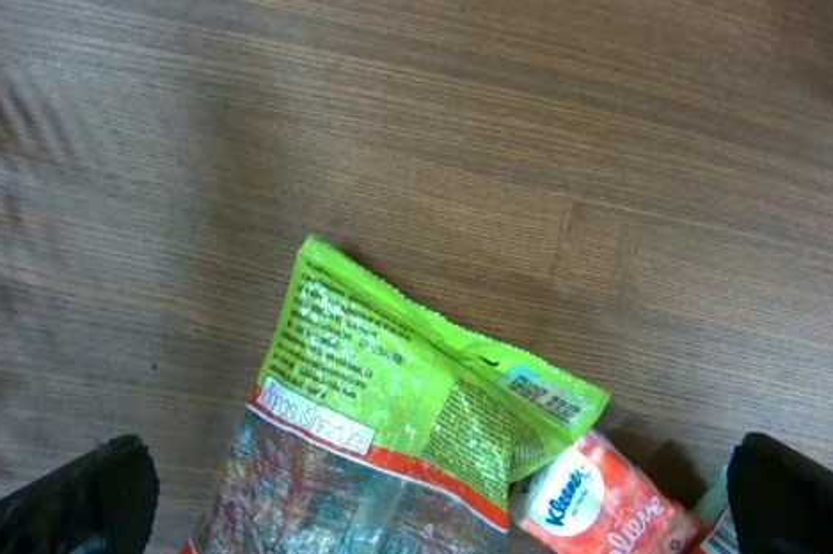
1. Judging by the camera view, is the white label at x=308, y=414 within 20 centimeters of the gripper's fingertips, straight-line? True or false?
True
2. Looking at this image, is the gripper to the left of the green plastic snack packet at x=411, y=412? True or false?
False
